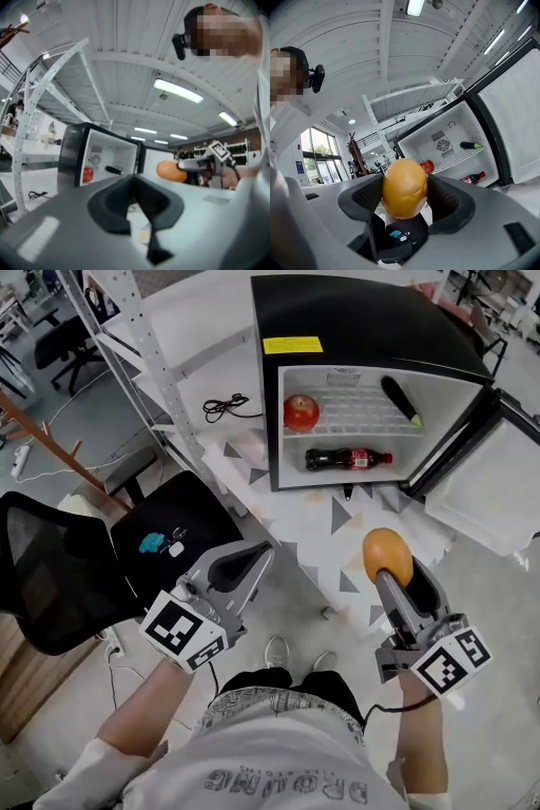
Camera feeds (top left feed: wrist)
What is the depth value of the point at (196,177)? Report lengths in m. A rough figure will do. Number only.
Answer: 0.2
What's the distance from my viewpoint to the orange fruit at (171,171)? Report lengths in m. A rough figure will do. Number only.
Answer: 0.2
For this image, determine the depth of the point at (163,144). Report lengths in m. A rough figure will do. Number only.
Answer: 5.7
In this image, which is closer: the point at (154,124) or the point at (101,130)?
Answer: point at (101,130)
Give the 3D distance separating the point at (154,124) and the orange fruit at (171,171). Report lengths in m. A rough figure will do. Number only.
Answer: 4.0
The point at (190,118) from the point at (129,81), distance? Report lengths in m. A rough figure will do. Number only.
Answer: 2.8
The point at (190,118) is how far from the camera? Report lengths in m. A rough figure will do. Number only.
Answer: 3.0
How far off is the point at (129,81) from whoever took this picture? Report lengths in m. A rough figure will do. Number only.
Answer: 1.8
